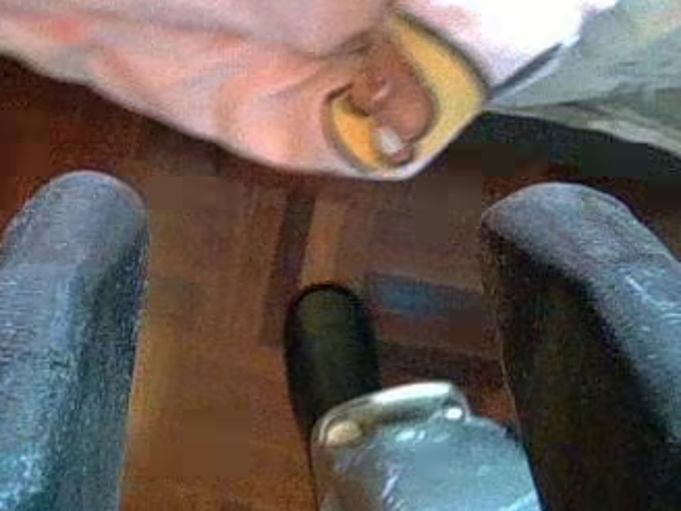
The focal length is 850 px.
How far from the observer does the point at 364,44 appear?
0.864ft

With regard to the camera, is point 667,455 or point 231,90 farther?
point 231,90

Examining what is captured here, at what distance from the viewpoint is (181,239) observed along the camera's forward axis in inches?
26.33

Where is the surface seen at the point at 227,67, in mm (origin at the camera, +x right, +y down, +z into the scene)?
(-42, -69, 302)

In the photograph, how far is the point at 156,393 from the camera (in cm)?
67.6

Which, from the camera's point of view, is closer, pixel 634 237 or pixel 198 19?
pixel 634 237

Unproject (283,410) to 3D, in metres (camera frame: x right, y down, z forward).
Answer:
(-0.048, 0.123, 0.684)

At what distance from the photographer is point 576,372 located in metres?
0.081

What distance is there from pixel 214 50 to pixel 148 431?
1.479 feet

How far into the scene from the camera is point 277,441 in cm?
68.4

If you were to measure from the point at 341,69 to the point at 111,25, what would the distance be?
90mm

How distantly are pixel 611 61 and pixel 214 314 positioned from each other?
43.5cm

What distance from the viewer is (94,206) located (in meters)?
0.088

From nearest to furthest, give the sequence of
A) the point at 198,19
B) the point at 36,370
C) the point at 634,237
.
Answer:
the point at 36,370, the point at 634,237, the point at 198,19

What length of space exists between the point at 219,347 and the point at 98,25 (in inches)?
16.16

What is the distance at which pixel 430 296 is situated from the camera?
685 millimetres

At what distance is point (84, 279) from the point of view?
0.071 metres

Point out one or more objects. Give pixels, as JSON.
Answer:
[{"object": "wooden floor", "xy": [1, 219]}]
